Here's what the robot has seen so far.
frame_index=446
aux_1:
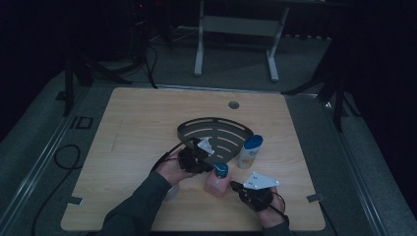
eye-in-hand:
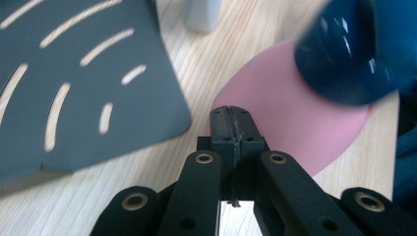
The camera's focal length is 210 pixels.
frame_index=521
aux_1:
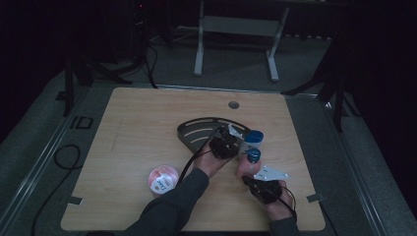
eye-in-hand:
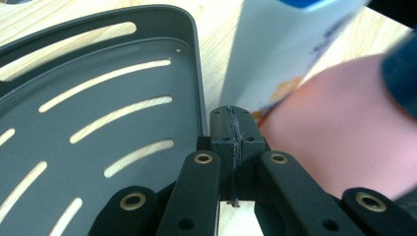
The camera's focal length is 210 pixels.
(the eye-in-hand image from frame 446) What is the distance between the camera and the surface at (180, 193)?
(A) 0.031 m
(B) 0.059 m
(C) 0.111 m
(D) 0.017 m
B
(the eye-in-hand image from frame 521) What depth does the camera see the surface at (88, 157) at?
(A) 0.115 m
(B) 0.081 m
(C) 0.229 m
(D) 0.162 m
D
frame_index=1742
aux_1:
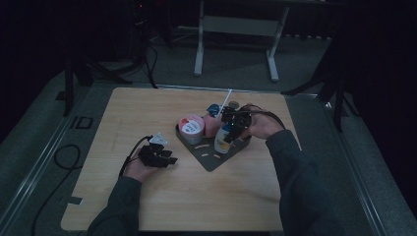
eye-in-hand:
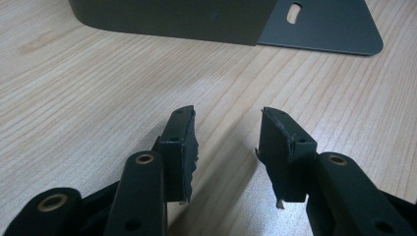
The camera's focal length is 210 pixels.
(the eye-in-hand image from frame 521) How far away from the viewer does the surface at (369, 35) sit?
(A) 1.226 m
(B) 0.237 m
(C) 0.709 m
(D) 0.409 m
B
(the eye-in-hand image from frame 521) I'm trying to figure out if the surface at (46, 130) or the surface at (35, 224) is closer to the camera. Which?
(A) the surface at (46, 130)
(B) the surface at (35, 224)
B
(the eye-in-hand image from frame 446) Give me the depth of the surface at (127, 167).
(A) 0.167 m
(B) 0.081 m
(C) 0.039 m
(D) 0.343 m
A
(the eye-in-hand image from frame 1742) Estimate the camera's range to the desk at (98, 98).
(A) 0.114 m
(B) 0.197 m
A
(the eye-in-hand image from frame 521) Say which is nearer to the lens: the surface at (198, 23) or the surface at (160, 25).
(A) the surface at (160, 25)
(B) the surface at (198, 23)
A
